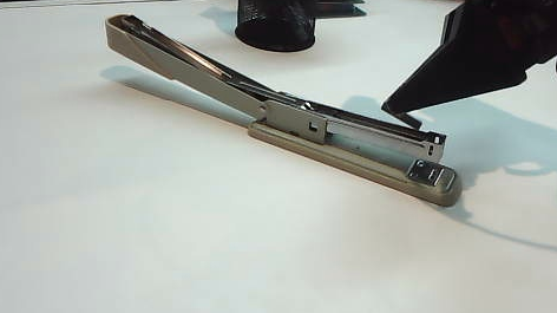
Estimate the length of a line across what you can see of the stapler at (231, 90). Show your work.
Real size ≈ 27.9 cm
Edges: (108, 43), (459, 178)
Size in pixels = √((459 − 108)² + (178 − 43)²) = 376 px
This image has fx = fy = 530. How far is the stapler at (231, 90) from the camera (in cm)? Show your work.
Depth = focal length × real size / size in pixels = 530 × 27.9 / 376 = 39.3 cm
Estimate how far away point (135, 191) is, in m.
0.329
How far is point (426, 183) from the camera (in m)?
0.361
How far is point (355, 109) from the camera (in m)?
0.457
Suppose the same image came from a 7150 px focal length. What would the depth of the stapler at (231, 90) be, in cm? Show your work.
Depth = focal length × real size / size in pixels = 7150 × 27.9 / 376 = 530.5 cm
